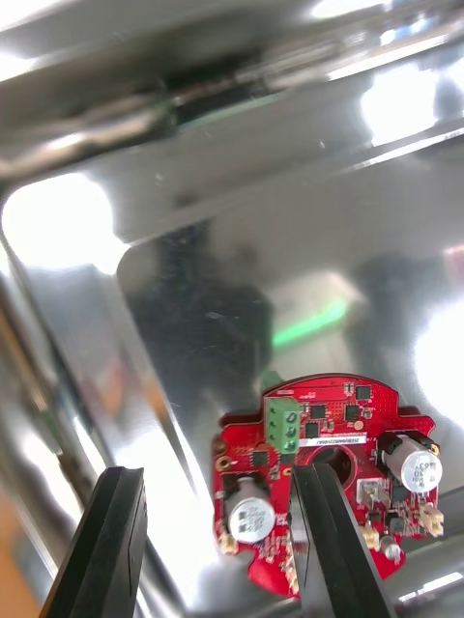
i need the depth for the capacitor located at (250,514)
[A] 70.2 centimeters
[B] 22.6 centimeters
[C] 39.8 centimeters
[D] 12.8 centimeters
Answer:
D
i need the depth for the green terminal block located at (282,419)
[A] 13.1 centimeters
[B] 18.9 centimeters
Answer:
A
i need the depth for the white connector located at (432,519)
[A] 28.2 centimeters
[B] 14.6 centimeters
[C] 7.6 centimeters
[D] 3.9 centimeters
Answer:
B
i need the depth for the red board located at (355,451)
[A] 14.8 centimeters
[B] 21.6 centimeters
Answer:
A
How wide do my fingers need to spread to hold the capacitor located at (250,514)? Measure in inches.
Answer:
0.6 inches
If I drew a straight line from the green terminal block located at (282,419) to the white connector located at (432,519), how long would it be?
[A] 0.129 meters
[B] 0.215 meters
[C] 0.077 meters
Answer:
C
